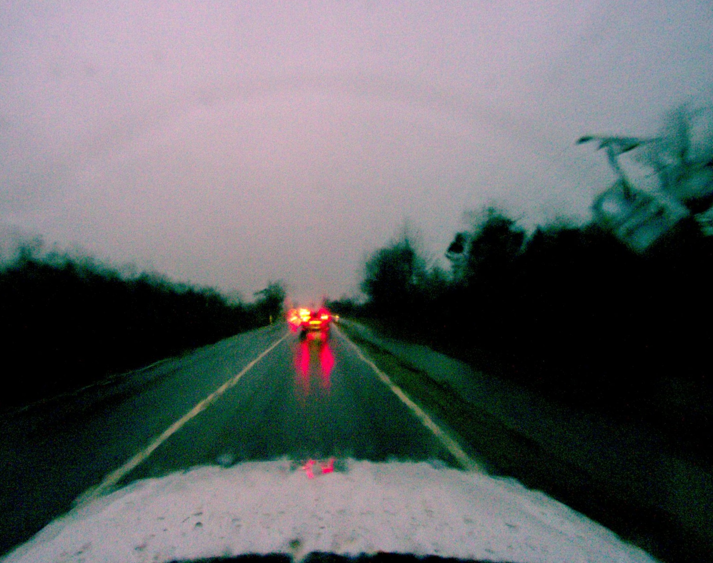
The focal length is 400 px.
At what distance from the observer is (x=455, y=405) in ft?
22.7

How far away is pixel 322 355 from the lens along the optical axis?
2037cm

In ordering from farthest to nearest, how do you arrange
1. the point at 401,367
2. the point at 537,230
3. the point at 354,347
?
1. the point at 537,230
2. the point at 354,347
3. the point at 401,367

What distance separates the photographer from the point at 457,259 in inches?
1355

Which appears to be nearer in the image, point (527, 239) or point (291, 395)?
point (291, 395)

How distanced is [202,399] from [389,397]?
10.3ft

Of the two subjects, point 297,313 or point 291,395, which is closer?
point 291,395

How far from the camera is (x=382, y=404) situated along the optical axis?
21.1ft

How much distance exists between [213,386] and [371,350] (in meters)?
8.93

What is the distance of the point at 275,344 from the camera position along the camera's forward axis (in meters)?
17.6

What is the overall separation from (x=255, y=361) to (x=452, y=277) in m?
25.1

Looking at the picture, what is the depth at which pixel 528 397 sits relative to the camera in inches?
308

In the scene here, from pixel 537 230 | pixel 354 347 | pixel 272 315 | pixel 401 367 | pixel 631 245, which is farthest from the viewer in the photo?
pixel 272 315

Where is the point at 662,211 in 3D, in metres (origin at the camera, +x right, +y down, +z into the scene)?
(23.47, -5.19, 34.74)

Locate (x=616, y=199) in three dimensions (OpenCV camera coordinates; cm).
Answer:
(1693, -521, 2928)

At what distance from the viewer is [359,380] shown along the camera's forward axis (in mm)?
8416

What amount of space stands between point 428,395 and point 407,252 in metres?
46.5

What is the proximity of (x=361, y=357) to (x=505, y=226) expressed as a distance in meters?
20.2

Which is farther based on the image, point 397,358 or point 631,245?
point 631,245

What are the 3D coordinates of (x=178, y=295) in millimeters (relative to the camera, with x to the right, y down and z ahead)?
(-16256, 1279, 34927)

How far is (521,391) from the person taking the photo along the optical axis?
8362 mm

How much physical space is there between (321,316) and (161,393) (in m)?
13.9

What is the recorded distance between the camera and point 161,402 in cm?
639
